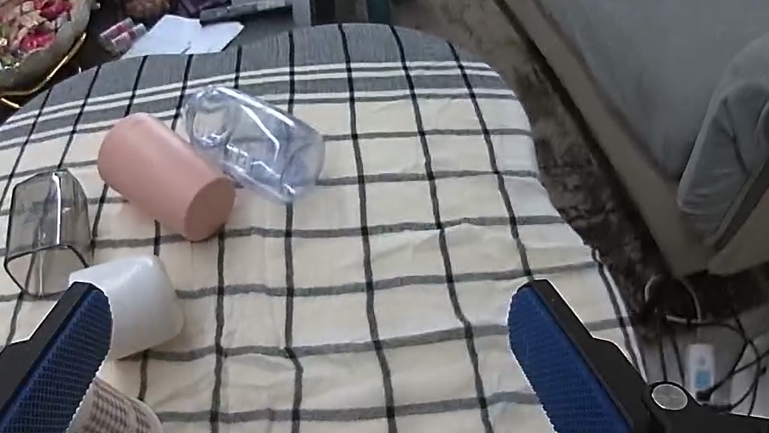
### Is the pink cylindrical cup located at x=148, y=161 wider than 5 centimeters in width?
Yes

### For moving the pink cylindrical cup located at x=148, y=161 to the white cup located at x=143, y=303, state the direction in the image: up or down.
down

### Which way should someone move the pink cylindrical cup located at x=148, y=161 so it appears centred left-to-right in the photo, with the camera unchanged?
right

